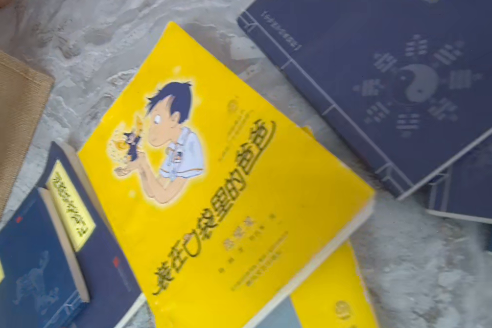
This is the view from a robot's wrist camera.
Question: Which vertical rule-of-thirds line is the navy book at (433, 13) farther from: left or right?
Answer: Left

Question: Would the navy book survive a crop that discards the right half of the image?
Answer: No

